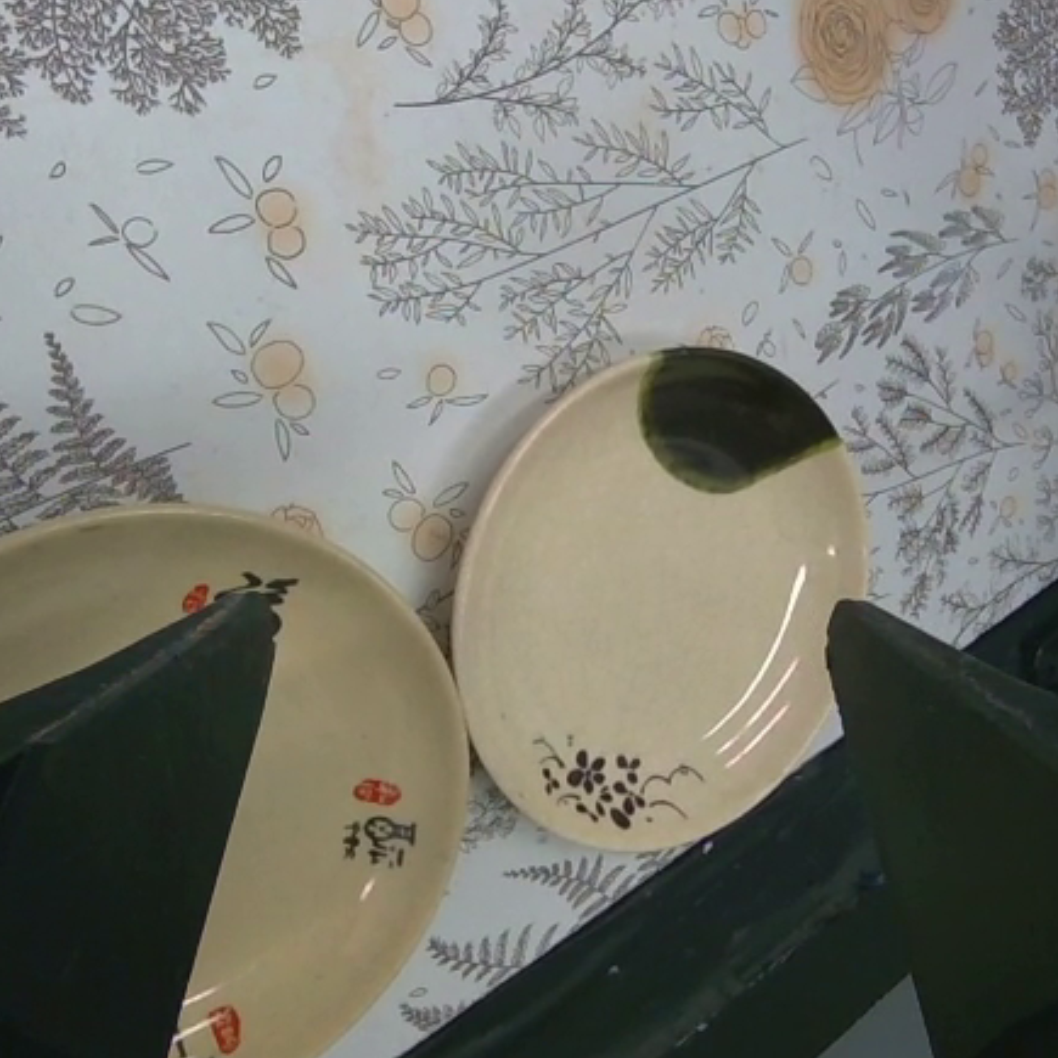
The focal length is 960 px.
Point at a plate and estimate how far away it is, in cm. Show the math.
Pixel: (670, 533)
Opposite edges: (587, 843), (727, 352)
Span in the image = √((727 - 587)² + (843 - 352)²) = 511 px
Real span ≈ 14.8 cm
Depth = focal length · real span / span in the image = 960 · 14.8 / 511 = 27.8 cm
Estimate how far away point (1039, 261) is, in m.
0.37
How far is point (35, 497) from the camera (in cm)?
20.8
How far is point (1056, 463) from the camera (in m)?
0.40
